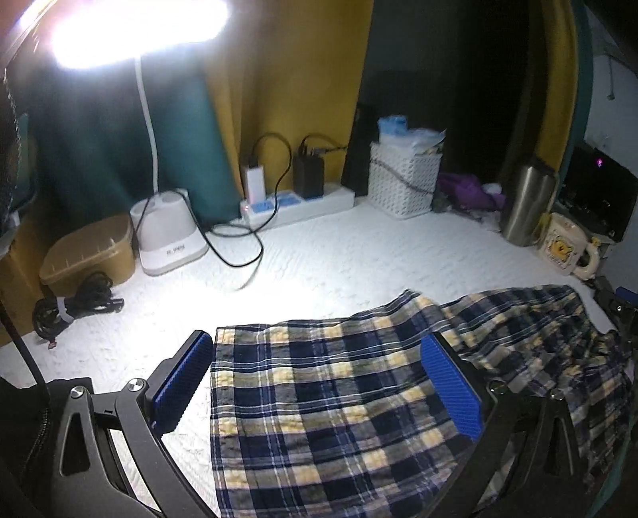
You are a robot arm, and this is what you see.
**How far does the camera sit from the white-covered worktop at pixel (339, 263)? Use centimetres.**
roughly 30 cm

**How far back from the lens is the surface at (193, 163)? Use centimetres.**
roughly 27 cm

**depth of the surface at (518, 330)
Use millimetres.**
roughly 184 mm

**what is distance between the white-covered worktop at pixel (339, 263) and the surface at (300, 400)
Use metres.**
roughly 0.17 m

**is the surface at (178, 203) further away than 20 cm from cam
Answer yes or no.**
yes

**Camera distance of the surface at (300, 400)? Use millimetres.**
roughly 160 mm

